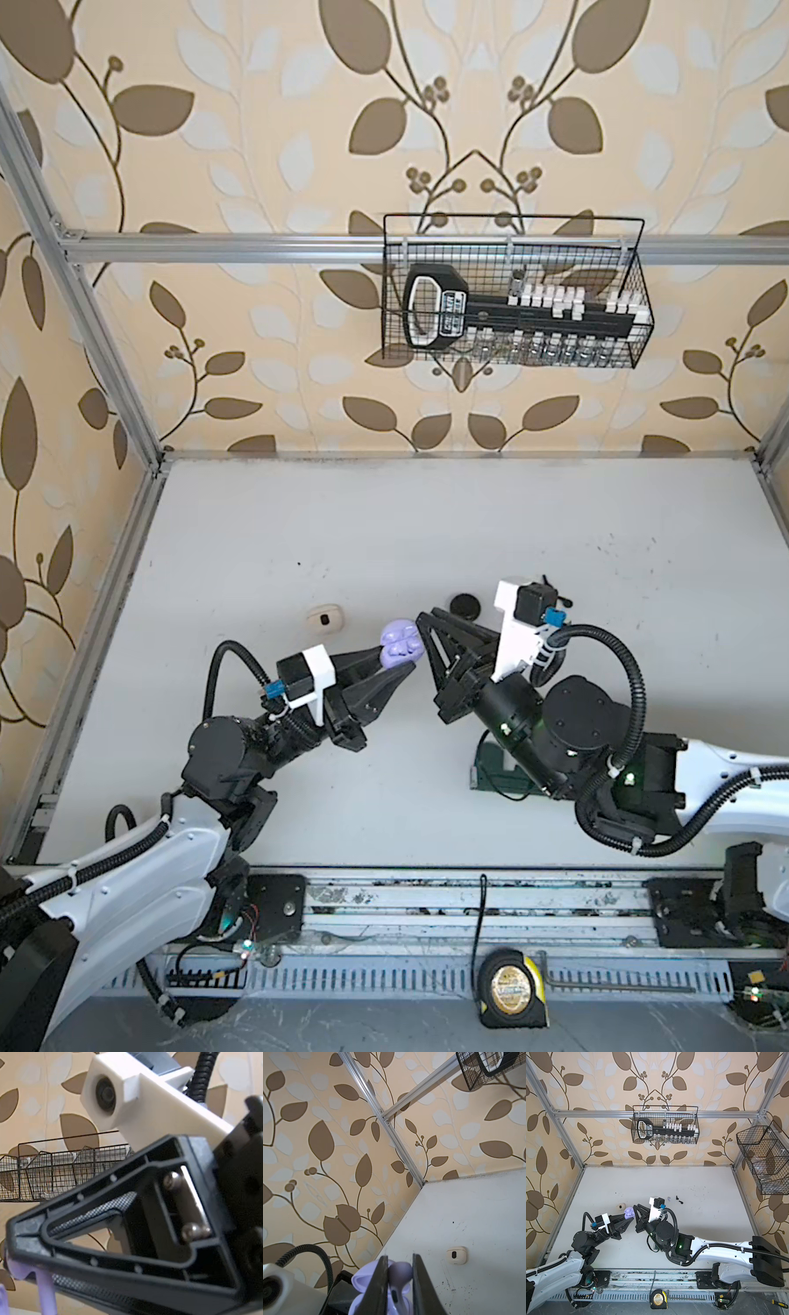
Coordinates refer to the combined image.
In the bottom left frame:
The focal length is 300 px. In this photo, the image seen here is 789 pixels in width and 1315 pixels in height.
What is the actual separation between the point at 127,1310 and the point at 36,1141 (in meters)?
0.789

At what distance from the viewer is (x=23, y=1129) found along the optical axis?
85.9cm

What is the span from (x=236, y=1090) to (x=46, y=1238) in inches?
28.42

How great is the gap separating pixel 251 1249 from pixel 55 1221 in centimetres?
6.6

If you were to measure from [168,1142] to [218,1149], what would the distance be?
22 millimetres

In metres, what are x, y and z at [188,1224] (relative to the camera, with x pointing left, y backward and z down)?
(-0.020, -0.121, 0.015)

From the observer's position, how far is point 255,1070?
74.8cm

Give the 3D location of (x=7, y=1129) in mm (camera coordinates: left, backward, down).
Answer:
(382, -871, -160)

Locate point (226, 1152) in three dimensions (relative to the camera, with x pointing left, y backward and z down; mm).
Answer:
(-36, -142, -11)

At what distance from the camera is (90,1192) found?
0.407ft

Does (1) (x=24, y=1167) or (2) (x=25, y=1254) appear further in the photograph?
(1) (x=24, y=1167)

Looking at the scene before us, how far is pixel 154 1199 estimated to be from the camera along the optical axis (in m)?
0.131

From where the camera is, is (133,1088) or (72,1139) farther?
(72,1139)

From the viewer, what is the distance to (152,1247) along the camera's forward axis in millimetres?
148

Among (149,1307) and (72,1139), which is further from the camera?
(72,1139)

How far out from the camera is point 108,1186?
0.401 feet

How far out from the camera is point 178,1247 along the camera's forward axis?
119 mm

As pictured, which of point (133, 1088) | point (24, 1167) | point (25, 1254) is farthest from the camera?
point (24, 1167)

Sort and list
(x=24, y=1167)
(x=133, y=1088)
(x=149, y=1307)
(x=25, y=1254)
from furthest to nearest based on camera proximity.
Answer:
(x=24, y=1167)
(x=133, y=1088)
(x=149, y=1307)
(x=25, y=1254)

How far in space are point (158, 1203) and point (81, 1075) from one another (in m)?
0.760

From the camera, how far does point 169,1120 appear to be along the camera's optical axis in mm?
168

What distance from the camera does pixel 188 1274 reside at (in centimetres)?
11.4

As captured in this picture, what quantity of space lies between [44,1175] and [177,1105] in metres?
0.675
